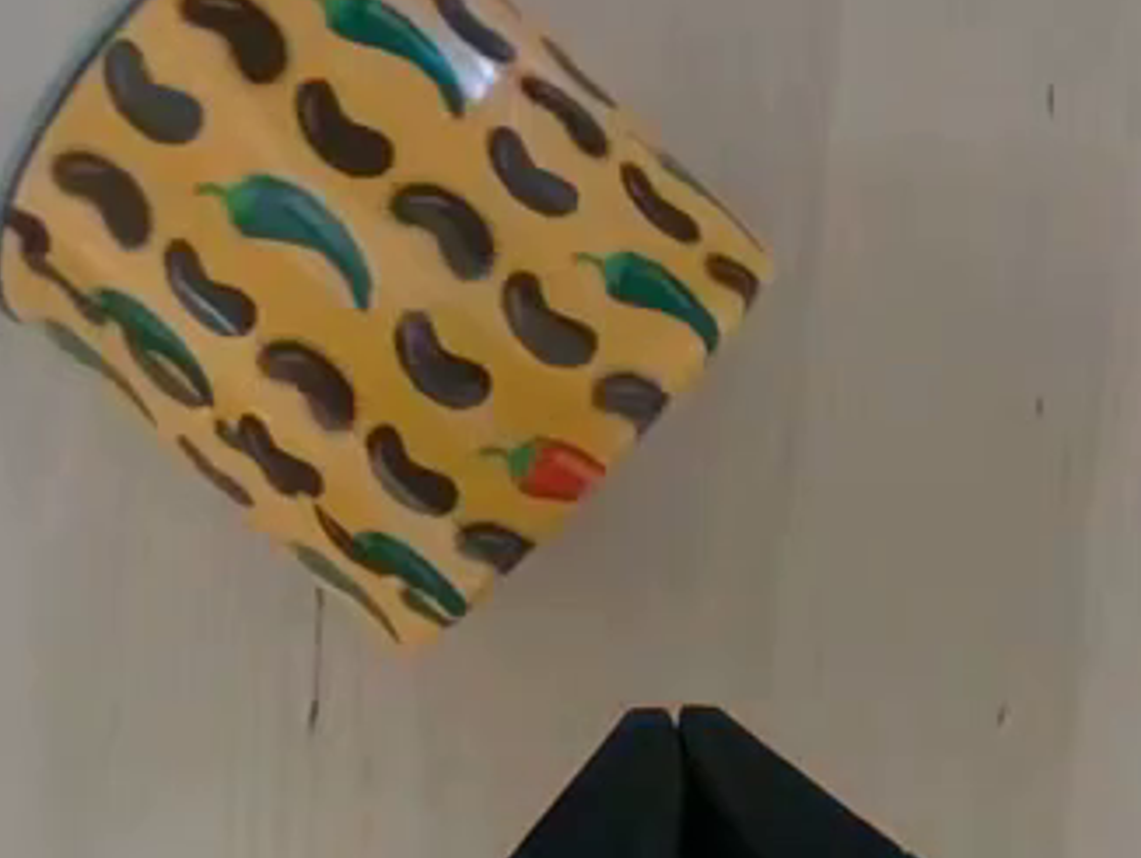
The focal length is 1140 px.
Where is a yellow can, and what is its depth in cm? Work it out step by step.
Position in the image: (351, 232)
Edge pixels: (109, 24), (614, 457)
Size in pixels = sqrt((614 - 109)^2 + (457 - 24)^2) = 665 px
Actual size ≈ 5.8 cm
Distance from the camera = focal length * actual size / size in pixels = 1140 * 5.8 / 665 = 9.9 cm
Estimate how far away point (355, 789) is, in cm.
16.1
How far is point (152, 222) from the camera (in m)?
0.10
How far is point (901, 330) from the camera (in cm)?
16.8
